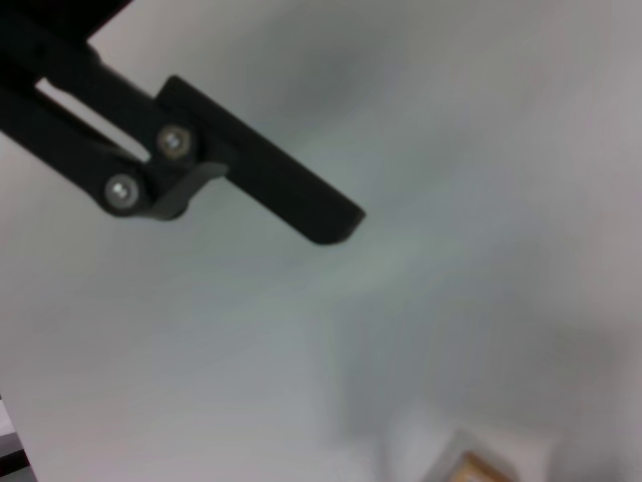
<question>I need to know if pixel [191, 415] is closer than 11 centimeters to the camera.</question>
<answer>Nope.</answer>
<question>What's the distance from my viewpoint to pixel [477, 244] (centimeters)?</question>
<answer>19.8 centimeters.</answer>
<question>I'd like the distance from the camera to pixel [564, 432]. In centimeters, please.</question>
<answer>18.9 centimeters.</answer>
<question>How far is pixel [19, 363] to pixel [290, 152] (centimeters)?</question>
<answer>13.8 centimeters.</answer>
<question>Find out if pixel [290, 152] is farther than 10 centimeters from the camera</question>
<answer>Yep.</answer>
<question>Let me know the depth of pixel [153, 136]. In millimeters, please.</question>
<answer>118 millimeters.</answer>
